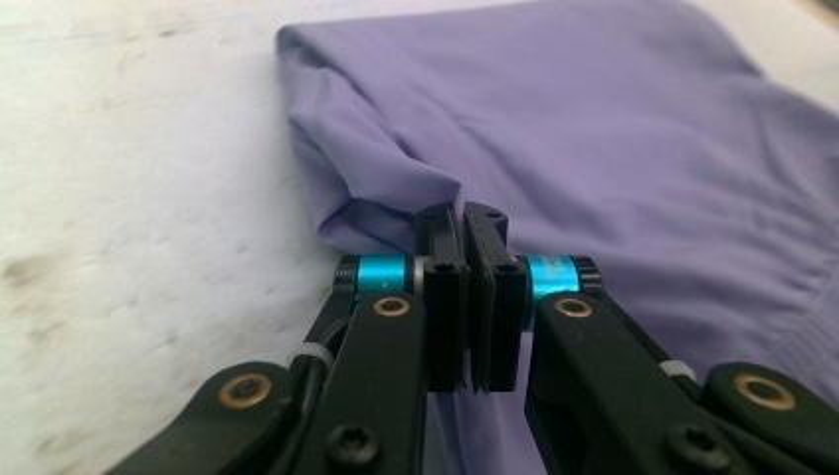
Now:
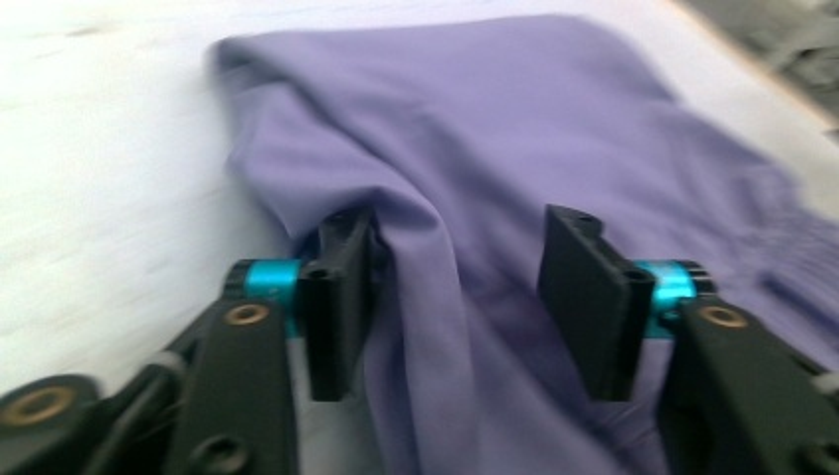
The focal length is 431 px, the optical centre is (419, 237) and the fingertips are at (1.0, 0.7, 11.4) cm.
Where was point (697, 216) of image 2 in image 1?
[781, 199]
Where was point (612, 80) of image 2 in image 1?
[684, 57]
